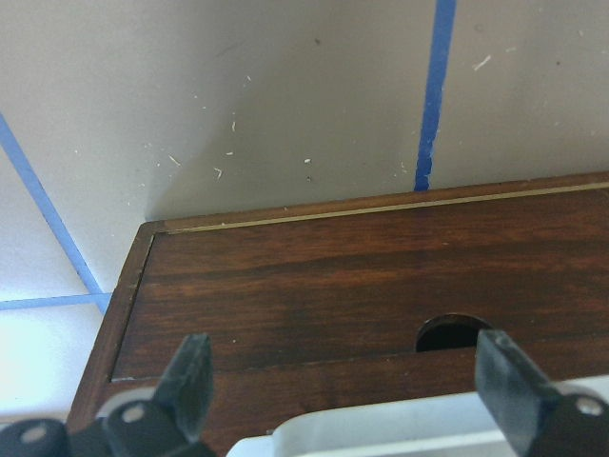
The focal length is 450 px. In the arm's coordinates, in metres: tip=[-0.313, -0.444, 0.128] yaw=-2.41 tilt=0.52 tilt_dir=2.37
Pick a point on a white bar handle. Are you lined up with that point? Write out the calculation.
White bar handle: at (380, 428)
Going straight down, the gripper lands at: (324, 144)
Error right in the image ≈ 0.012 m
Error up in the image ≈ -0.027 m
Image right, in the arm's axes = (cos(yaw), sin(yaw)) = (cos(-2.41), sin(-2.41)) = (-0.744, -0.668)
Image up, in the arm's axes = (-sin(yaw), cos(yaw)) = (0.668, -0.744)
Move = error right · image right + error up · image up = 0.012 · (-0.744, -0.668) + (-0.027) · (0.668, -0.744) = (-0.027, 0.012) m
Target = tip + move = (-0.313, -0.444) + (-0.027, 0.012) = (-0.340, -0.432) m
Distance to move = √((-0.027)² + 0.012²) = 0.030 m
Lined up (within 0.02 m)? 0.030 ≥ 0.02, so no
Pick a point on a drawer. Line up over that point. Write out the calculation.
Drawer: at (314, 286)
Going straight down, the gripper lands at: (324, 144)
Error right in the image ≈ -0.010 m
Error up in the image ≈ -0.042 m
Image right, in the arm's axes = (cos(yaw), sin(yaw)) = (cos(-2.41), sin(-2.41)) = (-0.744, -0.668)
Image up, in the arm's axes = (-sin(yaw), cos(yaw)) = (0.668, -0.744)
Move = error right · image right + error up · image up = -0.010 · (-0.744, -0.668) + (-0.042) · (0.668, -0.744) = (-0.021, 0.038) m
Target = tip + move = (-0.313, -0.444) + (-0.021, 0.038) = (-0.334, -0.406) m
Distance to move = √((-0.021)² + 0.038²) = 0.043 m
Lined up already (within 0.02 m)? 0.043 ≥ 0.02, so no
